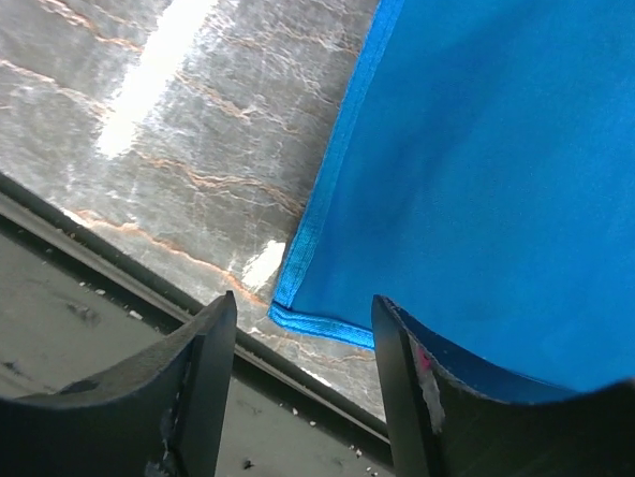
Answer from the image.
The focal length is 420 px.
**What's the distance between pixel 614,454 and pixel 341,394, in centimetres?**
17.4 cm

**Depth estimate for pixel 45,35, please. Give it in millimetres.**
135 mm

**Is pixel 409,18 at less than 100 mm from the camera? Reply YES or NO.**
NO

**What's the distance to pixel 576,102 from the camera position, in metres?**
0.143 m

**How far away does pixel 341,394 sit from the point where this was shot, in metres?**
0.202 m

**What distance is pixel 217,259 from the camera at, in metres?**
0.170 m

